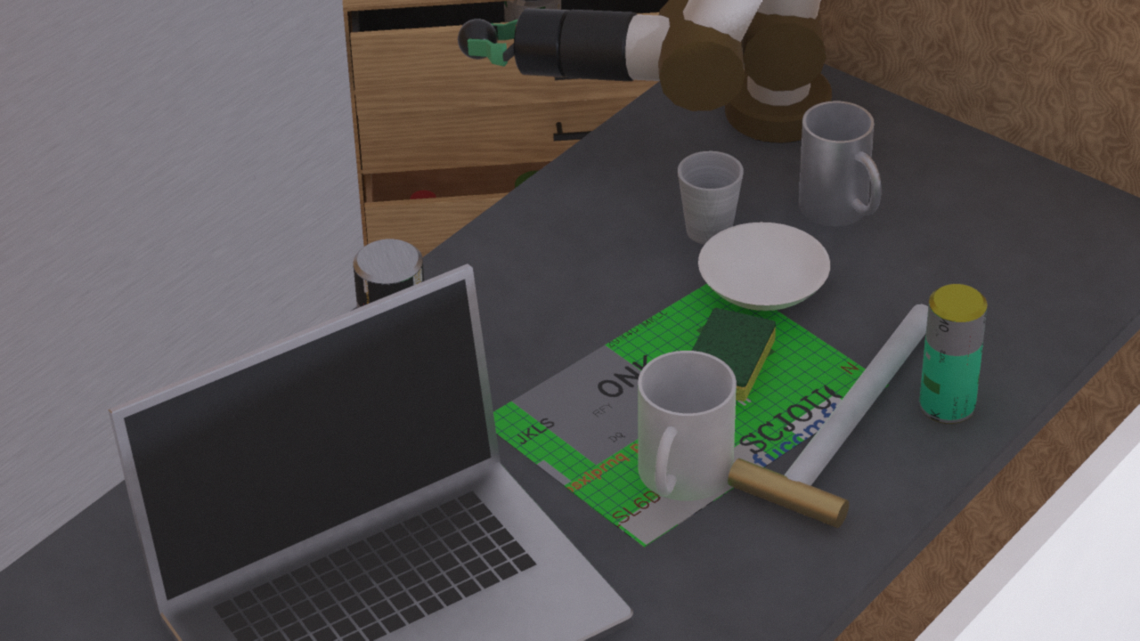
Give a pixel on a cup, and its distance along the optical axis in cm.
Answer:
(709, 192), 258.9 cm

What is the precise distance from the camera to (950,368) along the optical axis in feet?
7.816

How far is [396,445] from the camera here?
2312mm

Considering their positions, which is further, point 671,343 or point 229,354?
point 229,354

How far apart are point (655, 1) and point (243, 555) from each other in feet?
5.060

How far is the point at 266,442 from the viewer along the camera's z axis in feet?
7.325

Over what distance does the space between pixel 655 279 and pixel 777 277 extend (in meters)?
0.123

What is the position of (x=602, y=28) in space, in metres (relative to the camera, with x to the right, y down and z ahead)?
(0.034, -0.303, 2.671)

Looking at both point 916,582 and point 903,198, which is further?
point 916,582

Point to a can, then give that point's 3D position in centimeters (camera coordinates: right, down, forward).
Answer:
(952,353), at (35.1, 3.1, 237.1)

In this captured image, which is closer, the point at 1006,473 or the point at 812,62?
the point at 812,62

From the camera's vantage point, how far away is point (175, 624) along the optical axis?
7.338 ft

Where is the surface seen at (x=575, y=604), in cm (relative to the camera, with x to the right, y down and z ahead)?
(0.5, 24.8, 224.6)

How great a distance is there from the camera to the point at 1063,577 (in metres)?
1.810

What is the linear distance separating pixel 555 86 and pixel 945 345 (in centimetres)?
120.8

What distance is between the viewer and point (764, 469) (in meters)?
2.350

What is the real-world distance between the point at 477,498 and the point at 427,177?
57.21 inches

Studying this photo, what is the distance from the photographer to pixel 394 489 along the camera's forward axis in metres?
2.331

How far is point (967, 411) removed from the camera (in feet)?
7.953
